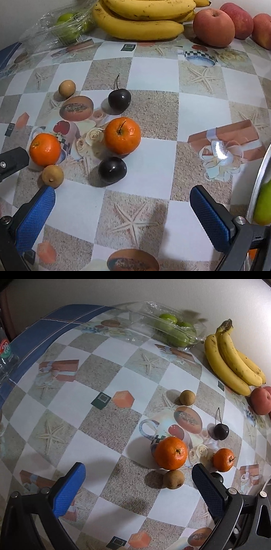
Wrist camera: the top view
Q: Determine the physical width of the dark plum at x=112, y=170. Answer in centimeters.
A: 2.8 centimeters.
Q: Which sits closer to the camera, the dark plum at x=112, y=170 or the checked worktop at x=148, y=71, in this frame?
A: The dark plum.
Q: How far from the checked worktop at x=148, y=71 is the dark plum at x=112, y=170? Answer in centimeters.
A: 14.1 centimeters.
